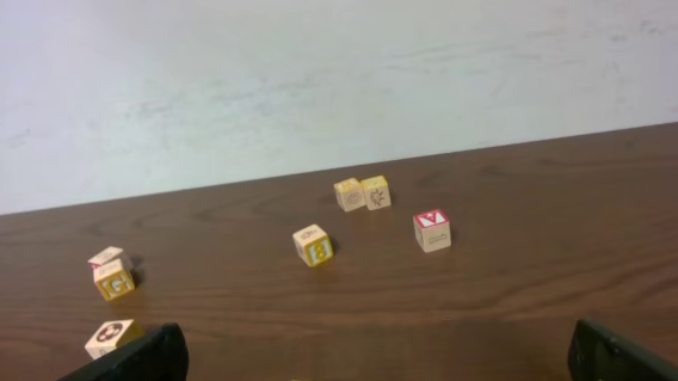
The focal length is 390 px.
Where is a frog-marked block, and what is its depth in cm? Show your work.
Position in the image: (310, 238)
Edges: (304, 228), (321, 262)
Size in pixels = √((321 − 304)² + (262 − 228)²) = 38 px
Actual size ≈ 4.0 cm
Distance = focal length × actual size / size in pixels = 390 × 4.0 / 38 = 41.1 cm
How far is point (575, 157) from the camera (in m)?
0.509
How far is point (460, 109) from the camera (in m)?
0.547
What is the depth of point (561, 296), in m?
0.315
